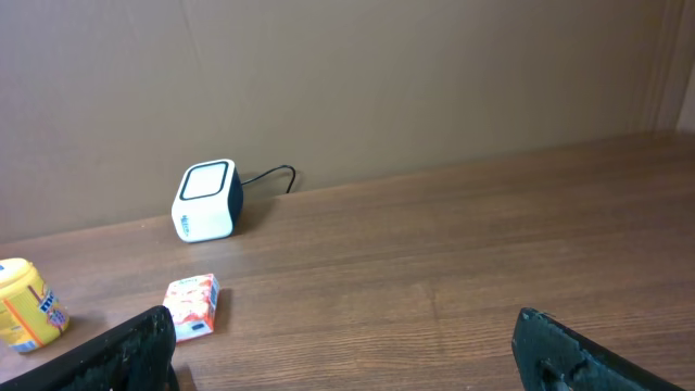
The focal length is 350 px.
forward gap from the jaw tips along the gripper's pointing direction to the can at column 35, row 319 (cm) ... 21.2
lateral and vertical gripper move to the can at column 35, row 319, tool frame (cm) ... left 33.5 / down 20.8
